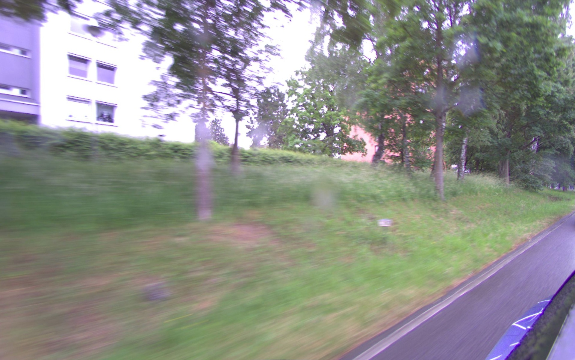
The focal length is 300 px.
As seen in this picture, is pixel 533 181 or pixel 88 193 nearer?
pixel 88 193

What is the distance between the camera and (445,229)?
8.82m

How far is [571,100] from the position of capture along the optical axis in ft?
57.8

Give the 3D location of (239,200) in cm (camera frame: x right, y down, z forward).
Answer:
(-94, 49, 632)

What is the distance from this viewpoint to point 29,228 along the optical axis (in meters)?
4.06

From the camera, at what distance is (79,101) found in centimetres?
1920

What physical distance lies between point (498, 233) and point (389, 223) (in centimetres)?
375

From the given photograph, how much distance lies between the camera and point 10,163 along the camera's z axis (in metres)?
6.87

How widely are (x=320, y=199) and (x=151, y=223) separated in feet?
14.9

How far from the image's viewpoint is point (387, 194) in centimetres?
991

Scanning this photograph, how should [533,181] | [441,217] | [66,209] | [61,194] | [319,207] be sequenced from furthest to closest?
[533,181], [441,217], [319,207], [61,194], [66,209]

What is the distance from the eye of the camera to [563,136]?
21.0 meters

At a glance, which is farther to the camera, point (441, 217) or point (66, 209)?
point (441, 217)

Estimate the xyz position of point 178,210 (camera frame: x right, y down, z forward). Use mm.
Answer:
(-1792, 554, 5080)

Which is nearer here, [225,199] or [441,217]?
[225,199]

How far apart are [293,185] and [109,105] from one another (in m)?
18.6

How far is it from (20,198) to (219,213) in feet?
9.67

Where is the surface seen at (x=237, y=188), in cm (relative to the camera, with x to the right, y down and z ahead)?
(-104, 27, 678)

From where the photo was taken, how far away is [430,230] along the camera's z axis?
8177 mm

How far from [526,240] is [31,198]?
34.3 ft

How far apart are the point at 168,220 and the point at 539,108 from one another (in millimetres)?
21903

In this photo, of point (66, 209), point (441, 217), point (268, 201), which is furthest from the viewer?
point (441, 217)

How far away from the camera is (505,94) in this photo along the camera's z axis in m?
11.1
